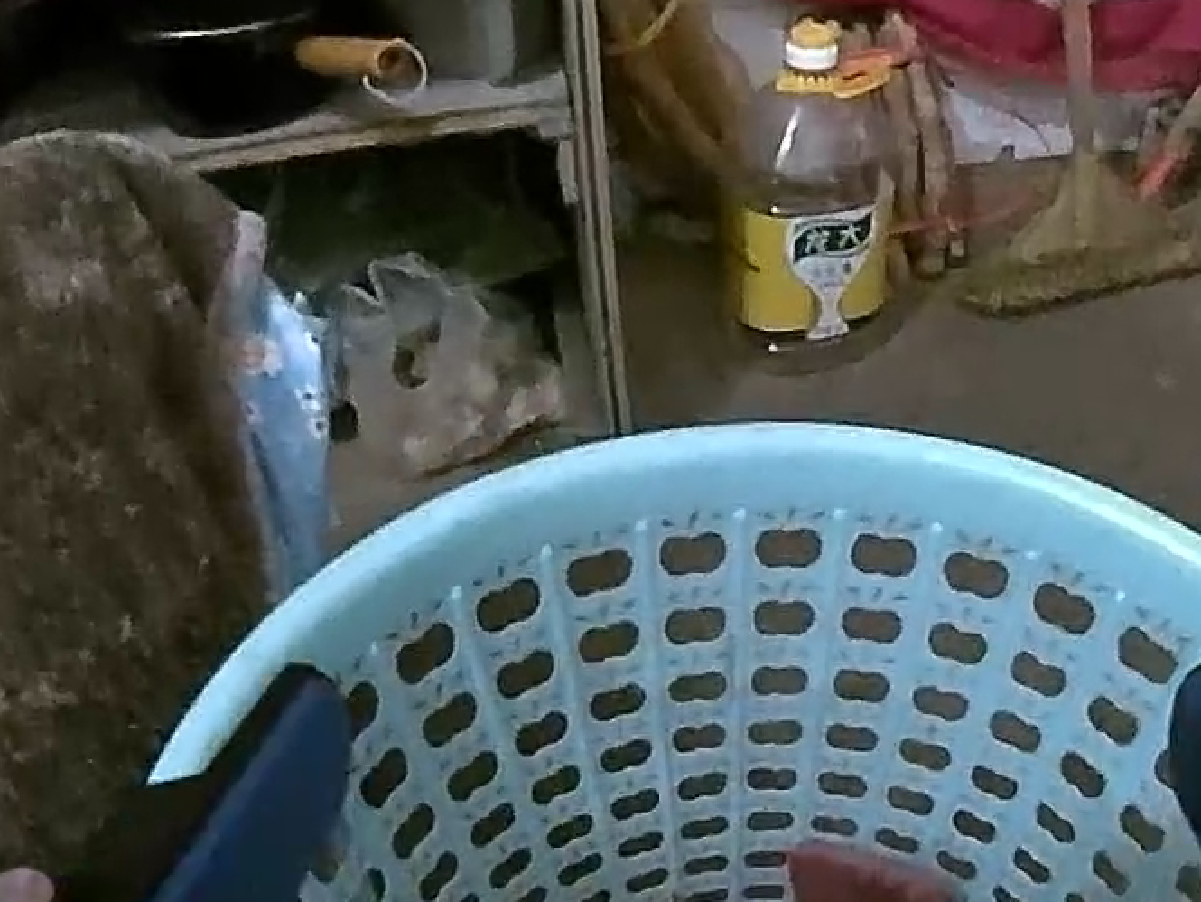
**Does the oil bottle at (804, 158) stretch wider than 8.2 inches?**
no

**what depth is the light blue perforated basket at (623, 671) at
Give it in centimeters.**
27.7 centimeters, roughly.

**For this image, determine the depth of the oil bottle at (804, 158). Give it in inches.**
The depth is 40.0 inches.

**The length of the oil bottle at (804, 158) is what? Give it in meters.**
About 0.331 meters, I think.

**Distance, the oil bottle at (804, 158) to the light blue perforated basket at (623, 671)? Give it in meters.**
Around 0.788 meters.

